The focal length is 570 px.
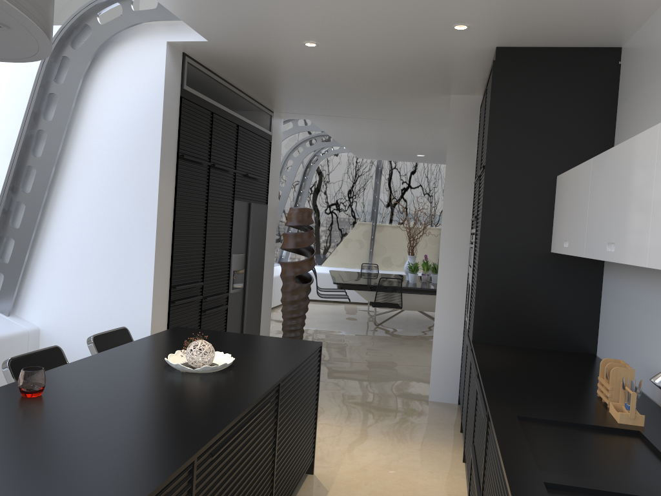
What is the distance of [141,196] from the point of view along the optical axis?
438 cm

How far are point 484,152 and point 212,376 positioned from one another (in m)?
2.72

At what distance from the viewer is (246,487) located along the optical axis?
7.64 feet

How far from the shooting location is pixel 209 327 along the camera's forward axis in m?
5.44

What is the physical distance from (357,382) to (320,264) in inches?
264

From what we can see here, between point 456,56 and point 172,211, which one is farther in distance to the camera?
point 172,211

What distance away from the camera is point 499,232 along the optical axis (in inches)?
155

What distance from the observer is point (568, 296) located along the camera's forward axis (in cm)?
387

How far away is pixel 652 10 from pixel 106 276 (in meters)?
4.06

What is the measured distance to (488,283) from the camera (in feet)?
13.0

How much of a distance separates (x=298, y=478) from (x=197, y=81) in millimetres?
3820

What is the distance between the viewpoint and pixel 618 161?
2479mm

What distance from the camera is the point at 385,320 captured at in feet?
31.5

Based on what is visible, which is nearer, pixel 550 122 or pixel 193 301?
pixel 550 122

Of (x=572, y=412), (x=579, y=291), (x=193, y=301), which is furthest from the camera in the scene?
(x=193, y=301)

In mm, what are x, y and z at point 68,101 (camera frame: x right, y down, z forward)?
(-2012, -1129, 4401)

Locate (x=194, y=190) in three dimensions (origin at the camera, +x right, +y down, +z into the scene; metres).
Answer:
(-1.17, -0.49, 4.93)

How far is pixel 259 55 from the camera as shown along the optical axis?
4.50 m

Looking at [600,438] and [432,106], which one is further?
[432,106]

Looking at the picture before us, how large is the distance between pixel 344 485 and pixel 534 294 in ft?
5.84

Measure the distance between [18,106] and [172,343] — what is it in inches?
93.2

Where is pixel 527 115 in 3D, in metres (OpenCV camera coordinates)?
(1.34, -0.90, 3.89)

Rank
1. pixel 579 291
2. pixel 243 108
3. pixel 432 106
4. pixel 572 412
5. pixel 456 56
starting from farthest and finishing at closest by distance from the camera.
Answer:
pixel 243 108, pixel 432 106, pixel 456 56, pixel 579 291, pixel 572 412
